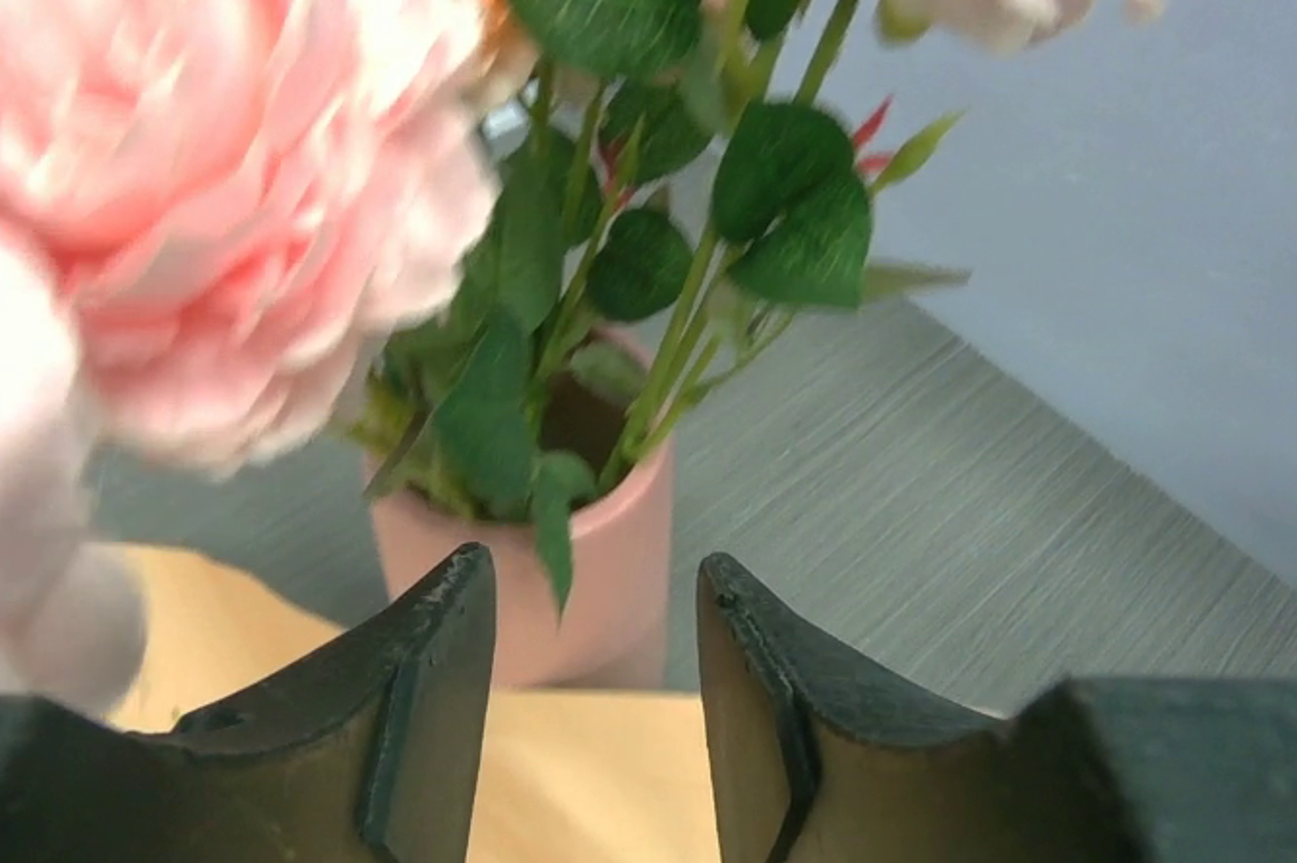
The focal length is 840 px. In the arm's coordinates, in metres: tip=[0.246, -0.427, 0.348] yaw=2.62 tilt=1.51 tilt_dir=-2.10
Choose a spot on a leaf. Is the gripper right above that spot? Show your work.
Leaf: at (790, 149)
Where the gripper would land: (568, 801)
Error right in the image ≈ 0.035 m
Error up in the image ≈ 0.071 m
Image right, in the arm's axes = (cos(yaw), sin(yaw)) = (cos(2.62), sin(2.62)) = (-0.867, 0.498)
Image up, in the arm's axes = (-sin(yaw), cos(yaw)) = (-0.498, -0.867)
Move = error right × image right + error up × image up = 0.035 × (-0.867, 0.498) + 0.071 × (-0.498, -0.867) = (-0.066, -0.044) m
New position = tip + move = (0.246, -0.427) + (-0.066, -0.044) = (0.180, -0.471) m
Distance to move = √((-0.066)² + (-0.044)²) = 0.079 m
Lined up (within 0.02 m)? 0.079 ≥ 0.02, so no
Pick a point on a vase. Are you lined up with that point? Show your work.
Vase: at (597, 647)
Where the gripper would land: (568, 801)
Error right in the image ≈ 0.007 m
Error up in the image ≈ 0.038 m
Image right, in the arm's axes = (cos(yaw), sin(yaw)) = (cos(2.62), sin(2.62)) = (-0.867, 0.498)
Image up, in the arm's axes = (-sin(yaw), cos(yaw)) = (-0.498, -0.867)
Move = error right × image right + error up × image up = 0.007 × (-0.867, 0.498) + 0.038 × (-0.498, -0.867) = (-0.025, -0.029) m
New position = tip + move = (0.246, -0.427) + (-0.025, -0.029) = (0.221, -0.456) m
Distance to move = √((-0.025)² + (-0.029)²) = 0.038 m
Lined up (within 0.02 m)? 0.038 ≥ 0.02, so no
